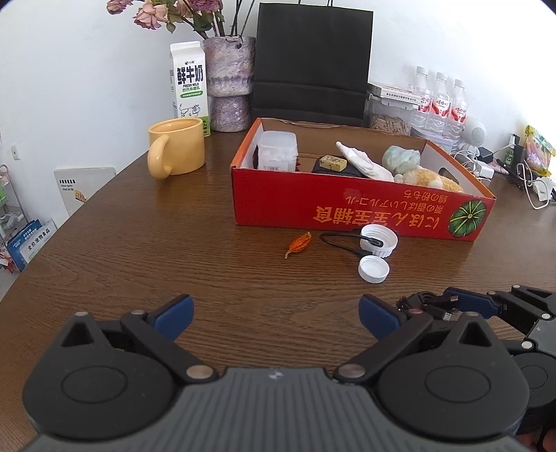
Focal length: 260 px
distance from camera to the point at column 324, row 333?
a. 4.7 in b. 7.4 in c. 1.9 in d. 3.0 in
b.

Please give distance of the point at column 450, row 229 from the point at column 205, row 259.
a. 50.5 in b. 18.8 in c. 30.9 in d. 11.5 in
d.

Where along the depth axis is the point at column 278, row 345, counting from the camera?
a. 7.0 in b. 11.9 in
a.

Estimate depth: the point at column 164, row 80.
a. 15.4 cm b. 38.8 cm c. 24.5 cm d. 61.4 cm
d.

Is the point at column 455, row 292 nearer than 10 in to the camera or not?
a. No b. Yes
b.

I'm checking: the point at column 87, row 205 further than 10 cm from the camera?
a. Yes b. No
a.

